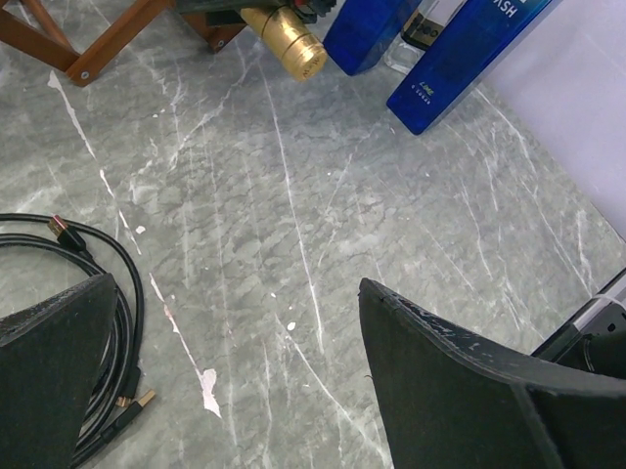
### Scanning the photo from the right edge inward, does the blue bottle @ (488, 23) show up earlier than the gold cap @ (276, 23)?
yes

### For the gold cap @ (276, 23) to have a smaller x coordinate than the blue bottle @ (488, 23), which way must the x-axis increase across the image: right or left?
right

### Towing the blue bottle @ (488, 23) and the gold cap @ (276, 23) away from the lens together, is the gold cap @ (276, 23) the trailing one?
yes

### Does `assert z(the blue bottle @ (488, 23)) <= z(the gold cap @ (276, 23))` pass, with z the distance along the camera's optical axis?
no

